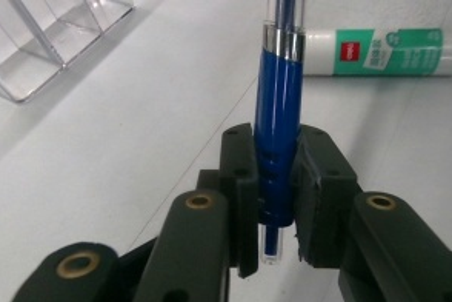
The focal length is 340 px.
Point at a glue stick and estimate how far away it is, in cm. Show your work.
Location: (415, 51)
Edges: (387, 30), (387, 74)
Apparent size = 74 − 30 = 44 px
True size ≈ 2.4 cm
Depth = focal length × true size ÷ apparent size = 340 × 2.4 ÷ 44 = 18.5 cm
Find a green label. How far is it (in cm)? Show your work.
Location: (374, 51)
Edges: (335, 52), (440, 52)
Apparent size = 440 − 335 = 105 px
True size ≈ 5.6 cm
Depth = focal length × true size ÷ apparent size = 340 × 5.6 ÷ 105 = 18.1 cm
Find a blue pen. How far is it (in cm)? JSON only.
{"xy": [277, 167], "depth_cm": 10.4}
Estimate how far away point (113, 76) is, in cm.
23.5
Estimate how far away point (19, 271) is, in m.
0.17
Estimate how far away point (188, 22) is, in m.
0.26
